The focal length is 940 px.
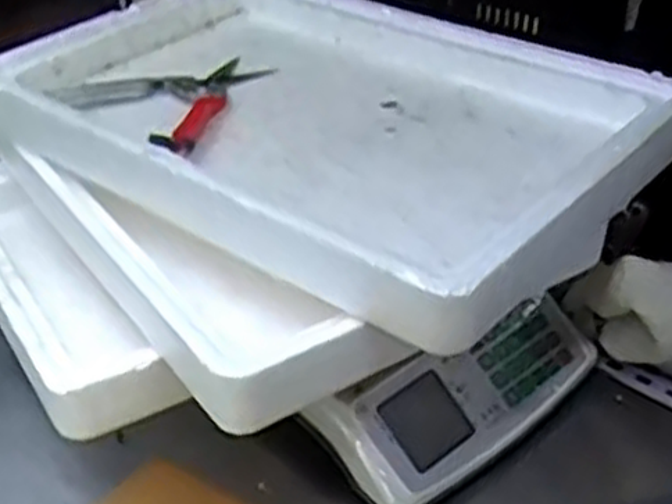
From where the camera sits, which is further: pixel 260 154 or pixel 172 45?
pixel 172 45

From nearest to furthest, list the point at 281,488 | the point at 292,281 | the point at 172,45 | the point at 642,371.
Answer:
the point at 292,281, the point at 281,488, the point at 642,371, the point at 172,45

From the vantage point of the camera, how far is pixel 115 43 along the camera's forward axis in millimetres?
816

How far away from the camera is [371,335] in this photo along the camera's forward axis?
1.714 ft

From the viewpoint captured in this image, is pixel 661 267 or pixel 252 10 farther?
pixel 252 10

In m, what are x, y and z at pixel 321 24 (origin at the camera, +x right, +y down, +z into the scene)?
(-0.014, -0.211, 0.870)

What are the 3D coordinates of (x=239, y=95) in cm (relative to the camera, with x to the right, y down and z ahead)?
(-7.8, -12.7, 75.4)

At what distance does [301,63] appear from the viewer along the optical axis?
0.82 meters

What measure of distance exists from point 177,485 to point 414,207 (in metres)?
0.26

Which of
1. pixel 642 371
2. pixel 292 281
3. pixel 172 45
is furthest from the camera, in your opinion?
pixel 172 45

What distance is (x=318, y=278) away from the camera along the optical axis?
53.5 cm

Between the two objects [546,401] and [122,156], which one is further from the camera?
[546,401]

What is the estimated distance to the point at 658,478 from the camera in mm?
694

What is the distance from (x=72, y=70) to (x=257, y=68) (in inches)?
6.24

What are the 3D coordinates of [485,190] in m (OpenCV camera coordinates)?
(0.097, -0.040, 0.620)

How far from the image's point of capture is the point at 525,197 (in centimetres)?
60.2

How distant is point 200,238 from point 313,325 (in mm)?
100

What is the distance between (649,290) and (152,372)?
1.187 ft

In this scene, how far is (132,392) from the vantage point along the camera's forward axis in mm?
566

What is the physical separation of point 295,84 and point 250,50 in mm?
97

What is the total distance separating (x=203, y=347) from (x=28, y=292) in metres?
0.20

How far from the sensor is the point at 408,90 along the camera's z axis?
76.4 cm

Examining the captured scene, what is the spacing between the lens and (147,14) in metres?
0.82
